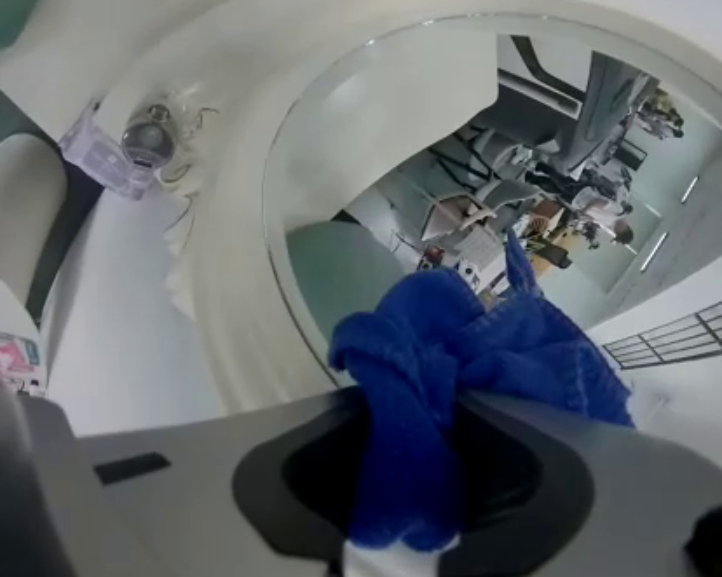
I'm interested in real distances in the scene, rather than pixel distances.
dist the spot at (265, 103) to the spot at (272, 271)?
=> About 21.9 centimetres.
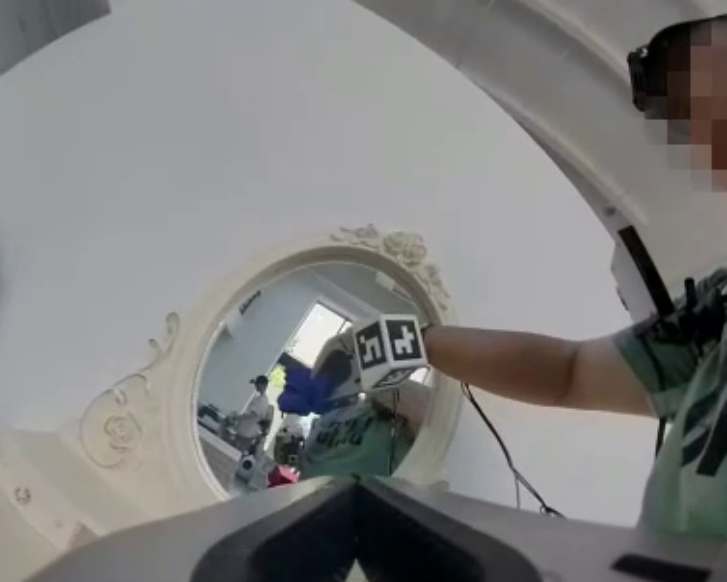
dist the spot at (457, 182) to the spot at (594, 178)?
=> About 446.6 centimetres.
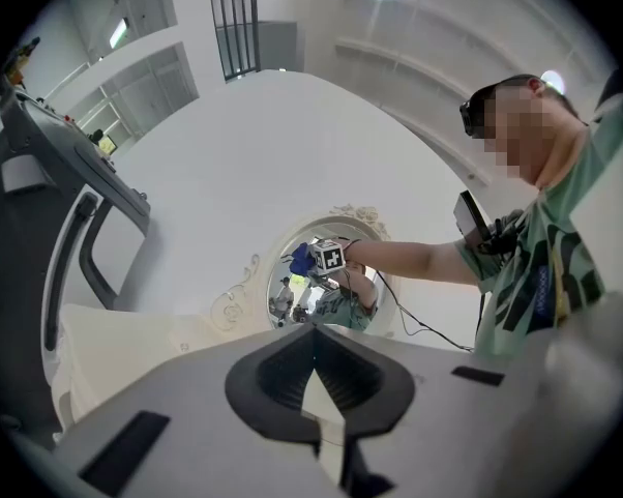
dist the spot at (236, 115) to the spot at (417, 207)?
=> About 142.2 centimetres.
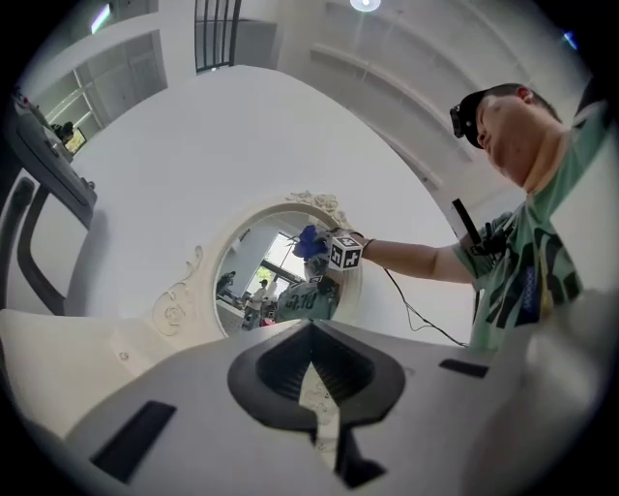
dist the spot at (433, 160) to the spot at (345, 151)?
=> About 460.3 centimetres.
